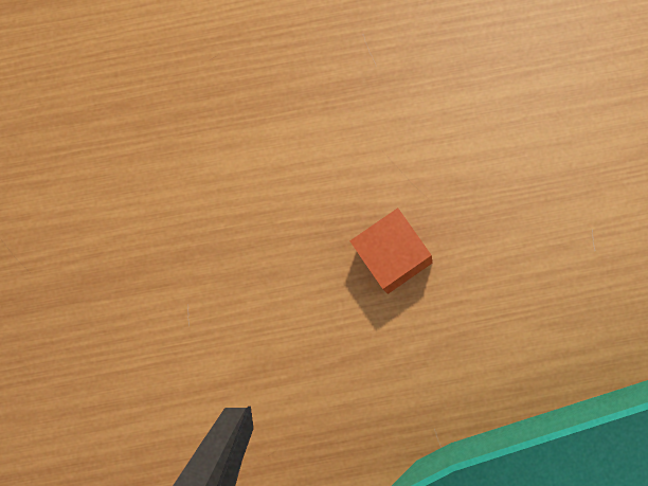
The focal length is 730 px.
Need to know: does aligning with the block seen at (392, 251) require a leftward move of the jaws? yes
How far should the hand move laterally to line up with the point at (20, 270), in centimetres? left: 18.6 cm
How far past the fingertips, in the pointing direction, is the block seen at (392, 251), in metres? 0.139 m
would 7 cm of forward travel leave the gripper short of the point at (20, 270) yes
